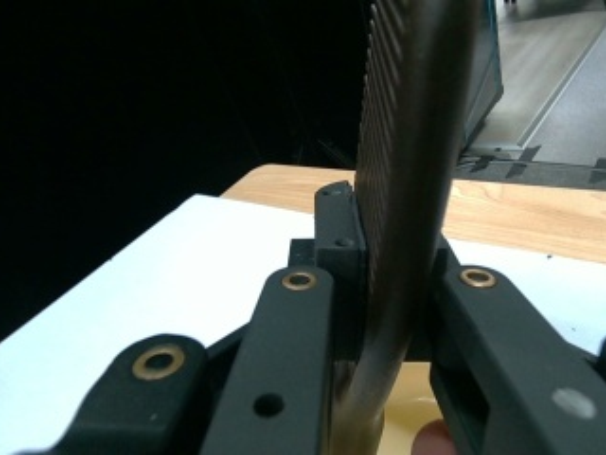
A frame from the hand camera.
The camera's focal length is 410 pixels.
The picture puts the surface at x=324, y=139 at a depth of 1.50 m.
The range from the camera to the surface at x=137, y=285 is 0.40 m.
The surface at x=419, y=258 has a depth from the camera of 0.07 m.
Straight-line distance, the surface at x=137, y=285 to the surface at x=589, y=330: 0.36 m.
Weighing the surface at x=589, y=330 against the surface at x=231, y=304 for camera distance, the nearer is the surface at x=589, y=330.
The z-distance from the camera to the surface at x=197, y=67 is 1.20 m.
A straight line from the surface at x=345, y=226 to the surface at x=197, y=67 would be 1.24 m long.
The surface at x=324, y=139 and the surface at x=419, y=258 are 1.48 m apart.
